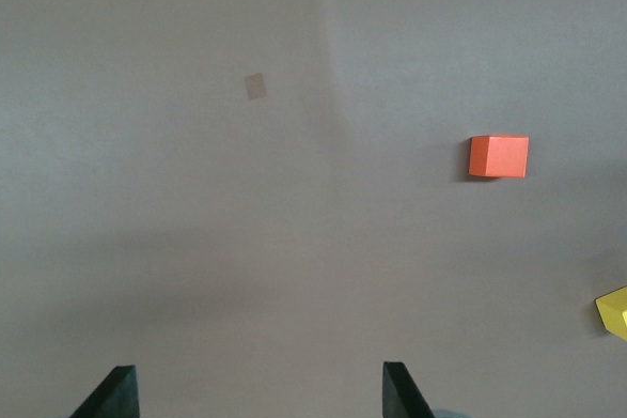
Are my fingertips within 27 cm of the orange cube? Nope
